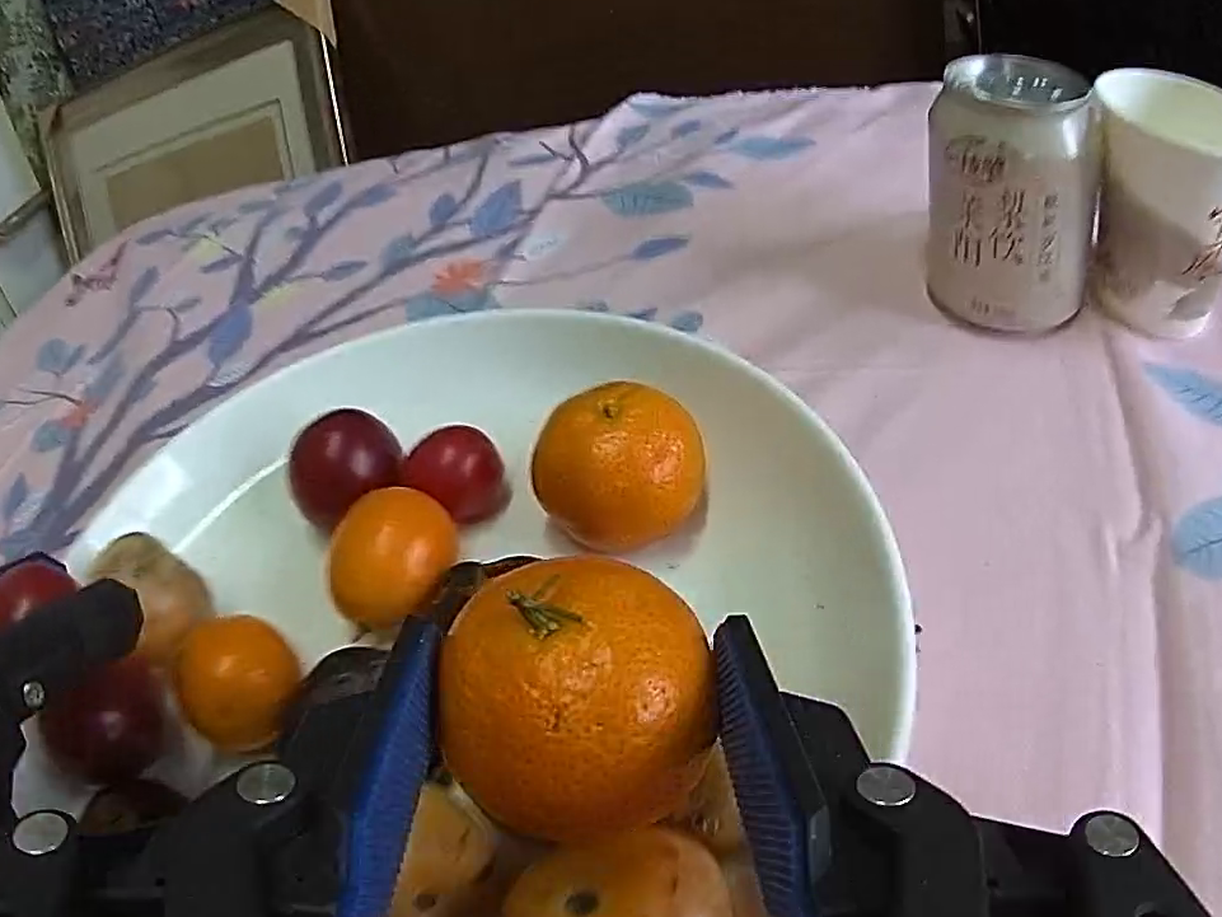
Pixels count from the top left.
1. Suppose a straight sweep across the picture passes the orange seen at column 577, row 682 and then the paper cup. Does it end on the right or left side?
right
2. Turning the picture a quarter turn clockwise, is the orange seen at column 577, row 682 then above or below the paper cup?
above
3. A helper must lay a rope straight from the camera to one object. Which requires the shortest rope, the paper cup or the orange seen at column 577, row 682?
the orange
